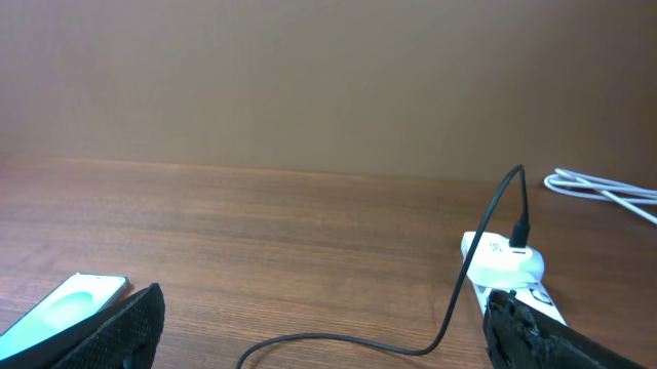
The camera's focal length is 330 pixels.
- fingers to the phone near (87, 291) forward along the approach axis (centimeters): 19
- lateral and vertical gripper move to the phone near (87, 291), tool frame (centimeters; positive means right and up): -25, -17
